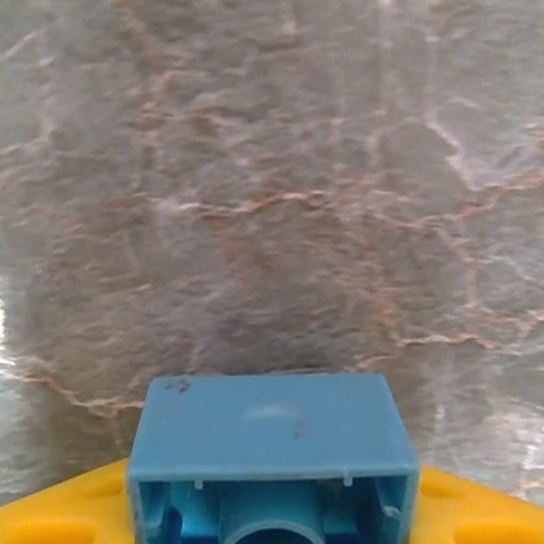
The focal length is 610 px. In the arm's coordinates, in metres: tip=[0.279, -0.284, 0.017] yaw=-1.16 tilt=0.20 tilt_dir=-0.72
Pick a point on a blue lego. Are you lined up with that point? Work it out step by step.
Blue lego: pixel (272, 484)
Going straight down, the gripper lands at: (270, 490)
Error right in the image ≈ -0.003 m
Error up in the image ≈ 0.016 m
Image right, in the arm's axes = (cos(yaw), sin(yaw)) = (cos(-1.16), sin(-1.16)) = (0.399, -0.917)
Image up, in the arm's axes = (-sin(yaw), cos(yaw)) = (0.917, 0.399)
Move = error right · image right + error up · image up = -0.003 · (0.399, -0.917) + 0.016 · (0.917, 0.399) = (0.013, 0.009) m
New position = tip + move = (0.279, -0.284) + (0.013, 0.009) = (0.292, -0.275) m
Length of the move = √(0.013² + 0.009²) = 0.016 m
Lined up (within 0.02 m)? 0.016 < 0.02, so yes
